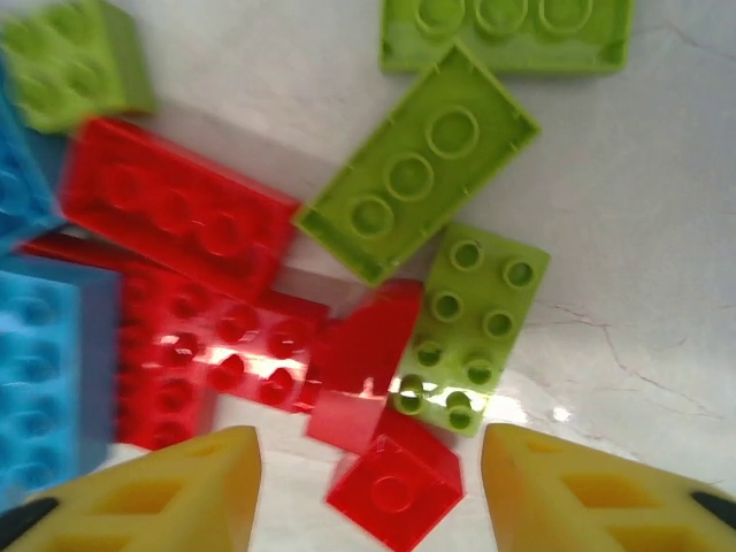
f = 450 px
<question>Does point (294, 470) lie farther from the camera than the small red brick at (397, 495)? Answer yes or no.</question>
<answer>yes</answer>
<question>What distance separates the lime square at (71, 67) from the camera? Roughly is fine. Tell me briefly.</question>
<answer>Estimated at 13 centimetres.</answer>
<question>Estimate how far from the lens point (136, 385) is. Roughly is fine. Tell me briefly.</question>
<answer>Depth: 15 centimetres.</answer>
